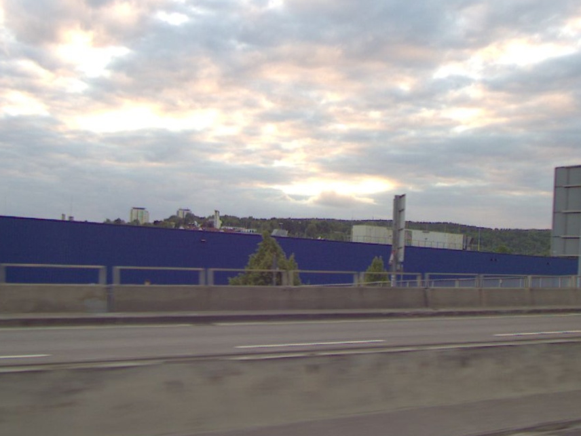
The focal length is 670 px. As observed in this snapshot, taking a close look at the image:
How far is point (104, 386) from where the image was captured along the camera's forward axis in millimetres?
5014

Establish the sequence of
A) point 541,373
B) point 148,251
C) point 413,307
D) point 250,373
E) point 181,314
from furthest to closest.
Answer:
point 148,251
point 413,307
point 181,314
point 541,373
point 250,373

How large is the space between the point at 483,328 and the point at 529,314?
19.3 ft

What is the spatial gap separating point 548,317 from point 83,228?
41249mm

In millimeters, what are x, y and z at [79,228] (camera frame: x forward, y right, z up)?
(52740, -16697, -820)

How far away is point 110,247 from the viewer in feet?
178

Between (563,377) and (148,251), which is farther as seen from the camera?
(148,251)

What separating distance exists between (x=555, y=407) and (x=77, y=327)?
950 centimetres

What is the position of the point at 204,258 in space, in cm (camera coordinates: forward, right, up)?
(5949, -768, -349)

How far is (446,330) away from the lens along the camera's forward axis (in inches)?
581

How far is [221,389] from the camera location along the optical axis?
18.1 feet

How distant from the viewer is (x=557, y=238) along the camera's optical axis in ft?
90.9

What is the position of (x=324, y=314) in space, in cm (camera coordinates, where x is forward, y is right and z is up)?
(1669, 87, -234)

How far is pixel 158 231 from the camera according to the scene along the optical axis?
56879 millimetres

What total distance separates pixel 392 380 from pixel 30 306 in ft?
31.2

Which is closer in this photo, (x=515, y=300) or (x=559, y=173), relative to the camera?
(x=515, y=300)

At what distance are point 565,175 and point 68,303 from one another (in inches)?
837

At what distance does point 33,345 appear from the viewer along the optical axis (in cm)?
1028

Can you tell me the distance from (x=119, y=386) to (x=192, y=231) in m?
54.2

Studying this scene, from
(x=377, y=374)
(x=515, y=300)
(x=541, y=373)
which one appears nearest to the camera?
(x=377, y=374)

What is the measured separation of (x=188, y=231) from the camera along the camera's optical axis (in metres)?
58.6

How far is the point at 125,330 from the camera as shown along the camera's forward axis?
1302 centimetres

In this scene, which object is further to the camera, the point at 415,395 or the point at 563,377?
the point at 563,377
